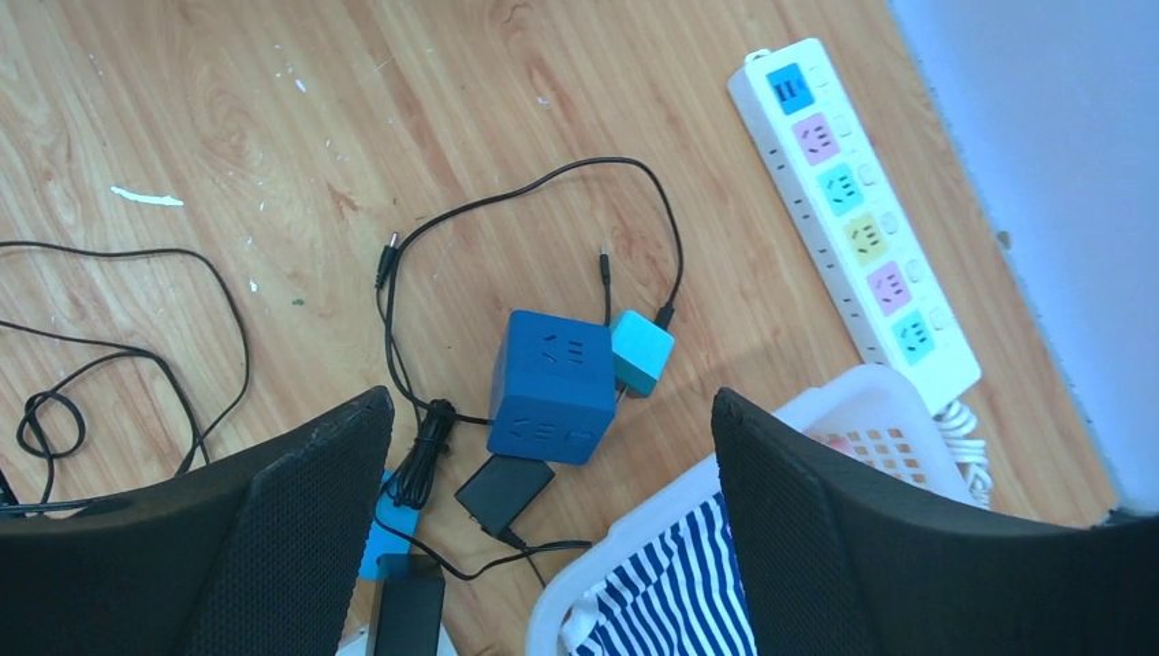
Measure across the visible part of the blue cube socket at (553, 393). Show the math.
Physical span ≈ 7.9 cm
Edge pixels: (545, 459), (563, 318)
Span in the image = √((563 - 545)² + (459 - 318)²) = 142 px
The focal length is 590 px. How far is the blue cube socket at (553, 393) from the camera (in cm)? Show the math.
Distance from the camera = focal length · physical span / span in the image = 590 · 7.9 / 142 = 32.8 cm
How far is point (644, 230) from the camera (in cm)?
41.6
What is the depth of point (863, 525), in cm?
7.1
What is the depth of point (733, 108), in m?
0.455
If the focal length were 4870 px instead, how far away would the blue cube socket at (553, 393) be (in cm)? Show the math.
Distance from the camera = focal length · physical span / span in the image = 4870 · 7.9 / 142 = 270.9 cm
